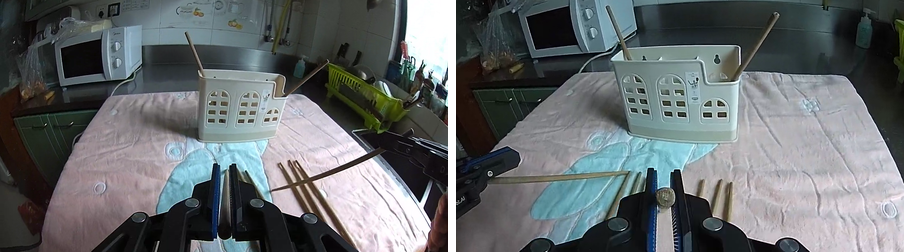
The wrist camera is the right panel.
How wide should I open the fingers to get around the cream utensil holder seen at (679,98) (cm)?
18.8 centimeters
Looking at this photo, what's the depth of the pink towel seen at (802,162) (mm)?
325 millimeters
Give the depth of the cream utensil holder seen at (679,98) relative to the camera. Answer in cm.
36.9 centimeters
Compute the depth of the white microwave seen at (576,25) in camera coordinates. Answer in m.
0.855 meters
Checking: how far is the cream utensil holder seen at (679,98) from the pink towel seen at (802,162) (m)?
0.212 meters
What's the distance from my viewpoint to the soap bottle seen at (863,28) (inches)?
27.2 inches
